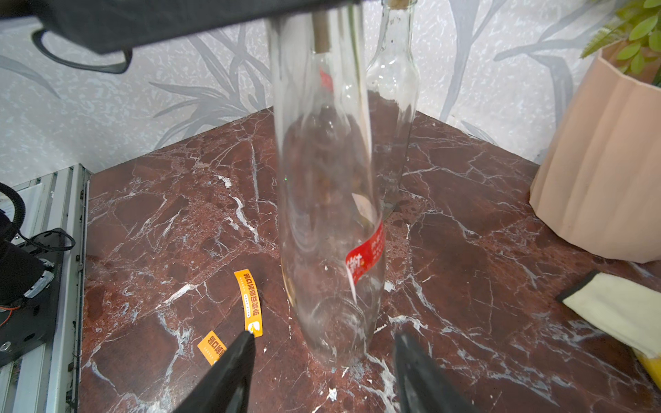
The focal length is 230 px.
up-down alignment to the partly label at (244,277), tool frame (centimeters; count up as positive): -11.2
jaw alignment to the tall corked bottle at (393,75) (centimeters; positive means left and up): [-6.6, +9.5]
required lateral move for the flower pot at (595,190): right
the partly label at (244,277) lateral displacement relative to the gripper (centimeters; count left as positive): +9.9
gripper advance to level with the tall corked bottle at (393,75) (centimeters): 19.2
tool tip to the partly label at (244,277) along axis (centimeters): 15.8
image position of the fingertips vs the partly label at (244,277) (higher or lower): lower
